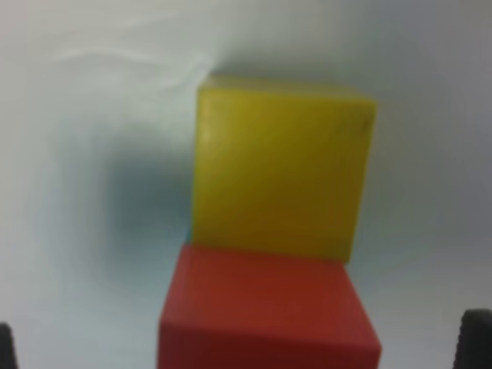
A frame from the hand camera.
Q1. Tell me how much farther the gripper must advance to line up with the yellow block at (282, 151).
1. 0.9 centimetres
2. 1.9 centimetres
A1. 2.

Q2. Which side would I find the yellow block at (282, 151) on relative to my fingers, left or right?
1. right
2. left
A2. 1.

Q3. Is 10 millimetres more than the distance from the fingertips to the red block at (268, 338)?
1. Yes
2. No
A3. 2.

